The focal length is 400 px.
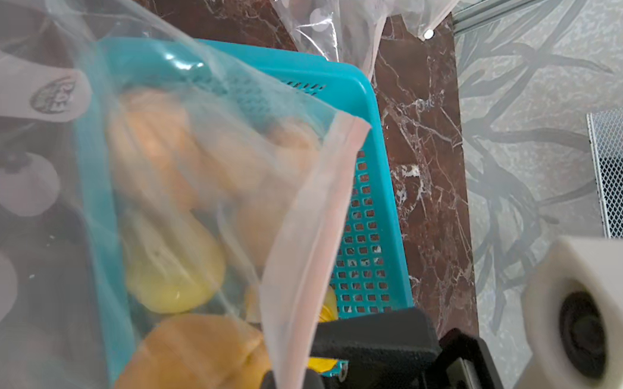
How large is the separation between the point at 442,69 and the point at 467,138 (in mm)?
161

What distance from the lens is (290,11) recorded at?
1.451ft

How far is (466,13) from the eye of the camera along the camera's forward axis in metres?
0.822

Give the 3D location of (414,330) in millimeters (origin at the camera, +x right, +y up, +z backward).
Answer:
(38, -47, -156)

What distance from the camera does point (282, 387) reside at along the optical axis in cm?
8.1

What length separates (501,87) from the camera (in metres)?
0.788

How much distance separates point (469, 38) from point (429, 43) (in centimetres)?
18.3

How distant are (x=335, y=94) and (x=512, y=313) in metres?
0.574

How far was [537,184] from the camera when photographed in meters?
0.735

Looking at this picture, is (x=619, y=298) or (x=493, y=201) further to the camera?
(x=493, y=201)

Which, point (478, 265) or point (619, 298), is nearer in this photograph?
point (619, 298)

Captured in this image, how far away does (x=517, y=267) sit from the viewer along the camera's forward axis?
74.3 centimetres

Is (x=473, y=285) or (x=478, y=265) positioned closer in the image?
(x=473, y=285)

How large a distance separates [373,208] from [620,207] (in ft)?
1.297

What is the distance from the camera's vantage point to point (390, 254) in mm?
377

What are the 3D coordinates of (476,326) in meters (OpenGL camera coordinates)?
(0.276, -0.205, -0.709)

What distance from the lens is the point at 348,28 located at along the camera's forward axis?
0.503m

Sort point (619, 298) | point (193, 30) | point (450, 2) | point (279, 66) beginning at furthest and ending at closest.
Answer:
1. point (450, 2)
2. point (193, 30)
3. point (279, 66)
4. point (619, 298)

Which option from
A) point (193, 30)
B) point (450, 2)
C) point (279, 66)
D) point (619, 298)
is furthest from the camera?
point (450, 2)

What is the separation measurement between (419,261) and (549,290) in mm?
506

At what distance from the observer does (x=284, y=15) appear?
439mm

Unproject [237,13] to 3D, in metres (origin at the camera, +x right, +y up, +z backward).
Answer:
(-0.078, 0.176, -0.400)

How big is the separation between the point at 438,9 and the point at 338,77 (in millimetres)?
363
